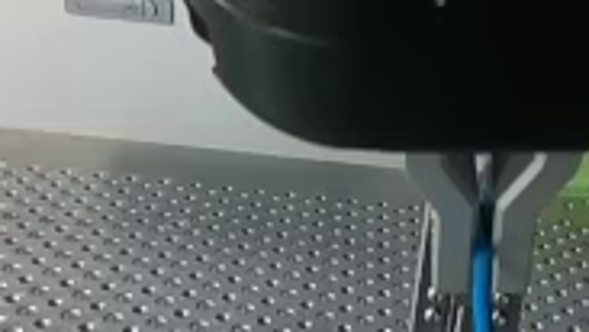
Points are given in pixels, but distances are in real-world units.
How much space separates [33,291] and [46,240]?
54 millimetres

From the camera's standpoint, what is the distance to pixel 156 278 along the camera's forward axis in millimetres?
513

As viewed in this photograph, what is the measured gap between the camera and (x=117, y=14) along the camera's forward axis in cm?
113.0

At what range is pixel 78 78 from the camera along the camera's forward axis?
1.156 metres

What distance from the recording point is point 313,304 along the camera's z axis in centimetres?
50.0

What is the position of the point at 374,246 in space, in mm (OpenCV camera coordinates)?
(47, 47, 570)

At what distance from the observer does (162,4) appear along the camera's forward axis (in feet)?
3.686

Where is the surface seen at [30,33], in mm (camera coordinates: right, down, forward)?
(-290, -145, 1143)

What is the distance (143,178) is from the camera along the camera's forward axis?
0.636 m

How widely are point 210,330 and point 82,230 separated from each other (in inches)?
4.96

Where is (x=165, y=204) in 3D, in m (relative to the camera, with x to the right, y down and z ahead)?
(-0.077, 0.024, 0.604)

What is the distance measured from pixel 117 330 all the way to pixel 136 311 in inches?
0.84

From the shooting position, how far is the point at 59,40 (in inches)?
44.97

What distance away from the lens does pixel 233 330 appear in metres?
0.474

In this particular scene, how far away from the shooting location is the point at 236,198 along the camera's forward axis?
0.619 metres
